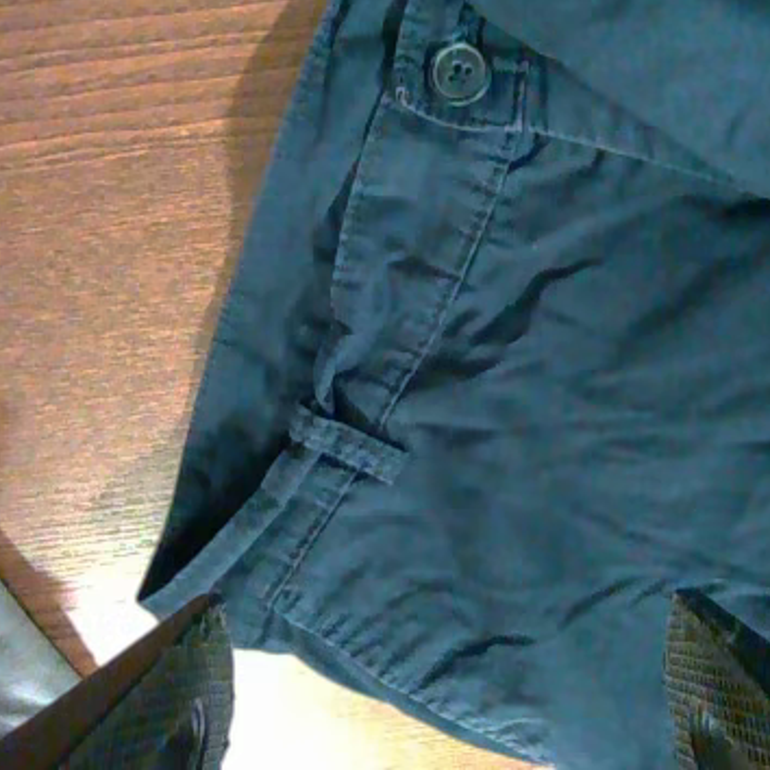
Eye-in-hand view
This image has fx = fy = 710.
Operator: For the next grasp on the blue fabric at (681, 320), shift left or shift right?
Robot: Right.
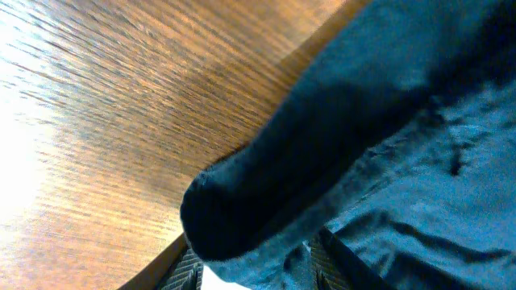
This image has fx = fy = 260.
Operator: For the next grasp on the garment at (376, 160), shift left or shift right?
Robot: Right.
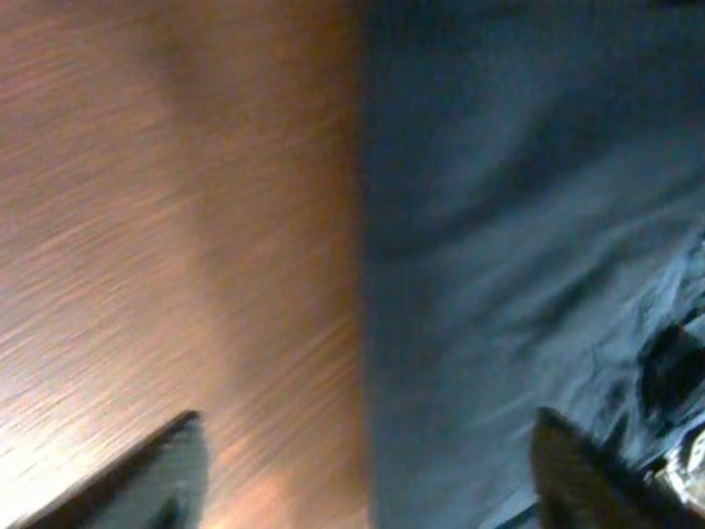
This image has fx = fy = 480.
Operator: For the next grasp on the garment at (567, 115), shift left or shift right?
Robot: Right.
